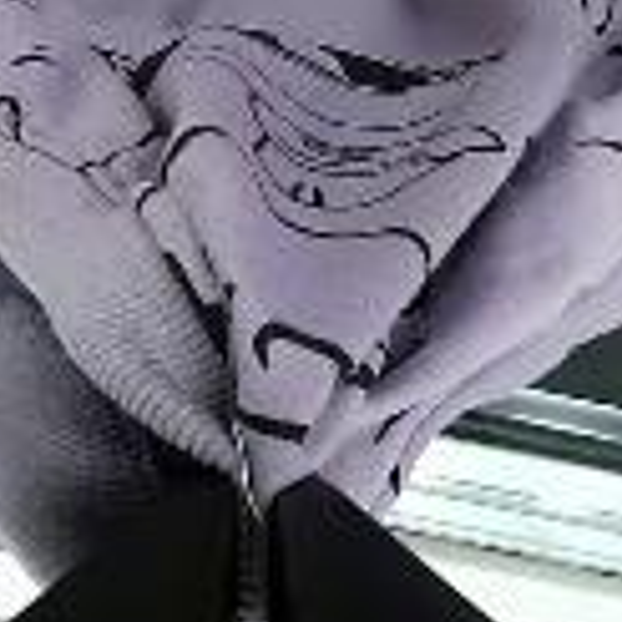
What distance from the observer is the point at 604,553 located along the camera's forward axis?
1.430ft

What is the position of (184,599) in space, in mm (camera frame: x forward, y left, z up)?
(116, 13, -29)

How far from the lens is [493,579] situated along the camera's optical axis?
1.436 ft

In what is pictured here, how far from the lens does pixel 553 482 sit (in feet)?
1.405

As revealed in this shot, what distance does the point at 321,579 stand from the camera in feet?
0.417

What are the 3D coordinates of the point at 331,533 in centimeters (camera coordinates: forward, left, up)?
(13.7, -0.2, -2.6)

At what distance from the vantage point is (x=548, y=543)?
0.434 meters

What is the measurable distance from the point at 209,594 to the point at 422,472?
1.029 ft

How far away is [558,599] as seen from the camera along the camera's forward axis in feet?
1.445

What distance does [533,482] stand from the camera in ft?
1.405

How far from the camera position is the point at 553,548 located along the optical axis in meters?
0.435

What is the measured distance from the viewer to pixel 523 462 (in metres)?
0.426

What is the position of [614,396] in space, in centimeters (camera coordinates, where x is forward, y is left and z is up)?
(42.0, -10.8, -3.1)
